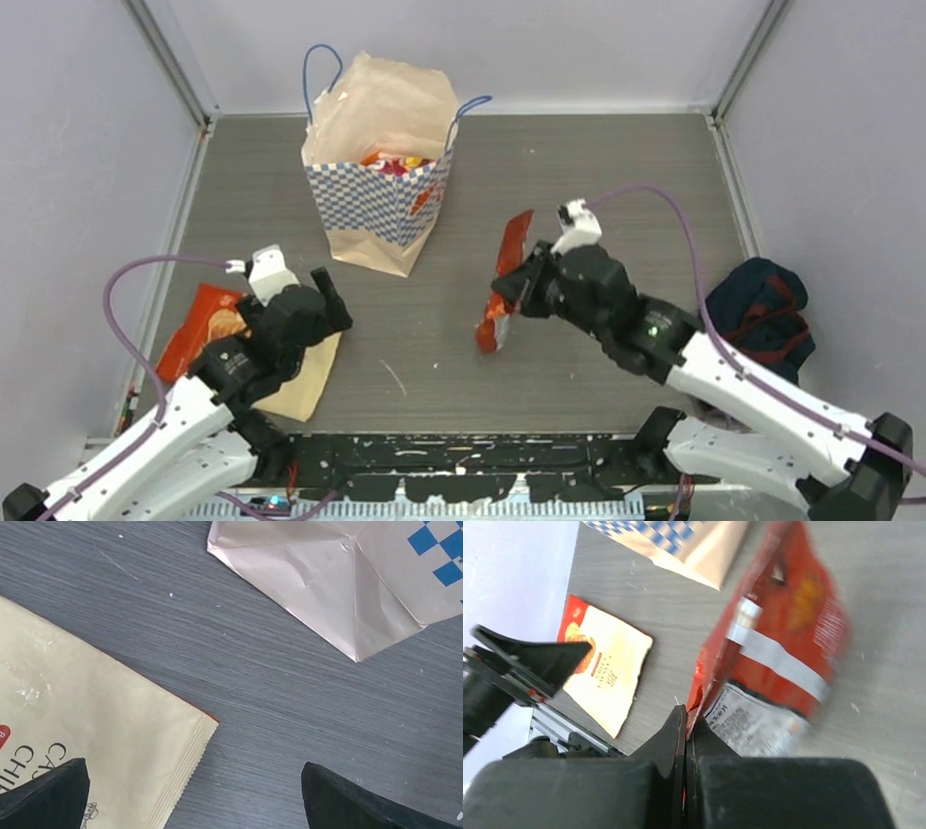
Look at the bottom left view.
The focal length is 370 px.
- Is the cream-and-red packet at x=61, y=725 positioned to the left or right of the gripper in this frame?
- left
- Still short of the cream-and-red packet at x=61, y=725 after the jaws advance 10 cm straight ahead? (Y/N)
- N
